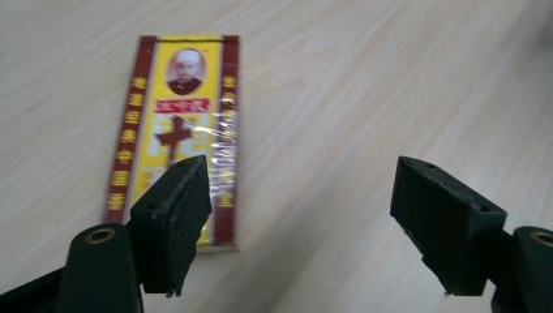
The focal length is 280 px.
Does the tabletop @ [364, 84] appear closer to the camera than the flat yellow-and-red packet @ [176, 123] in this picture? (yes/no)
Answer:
No.
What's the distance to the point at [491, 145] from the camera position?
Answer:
17.2 centimetres.
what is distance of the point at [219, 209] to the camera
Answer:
12.7 centimetres.
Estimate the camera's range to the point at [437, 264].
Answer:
7.7 centimetres.
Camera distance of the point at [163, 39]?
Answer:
16.3 centimetres.
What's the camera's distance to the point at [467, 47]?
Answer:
20.5 centimetres.
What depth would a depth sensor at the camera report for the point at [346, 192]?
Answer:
15.7 centimetres.
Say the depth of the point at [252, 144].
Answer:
16.6 centimetres.
